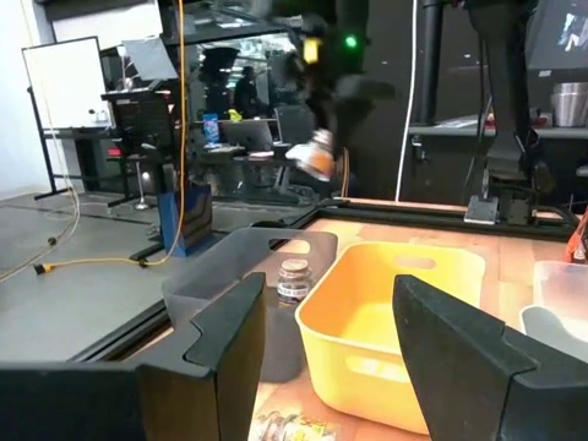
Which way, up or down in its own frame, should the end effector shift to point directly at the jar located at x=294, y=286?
down
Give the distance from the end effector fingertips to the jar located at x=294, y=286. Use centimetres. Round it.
34 centimetres
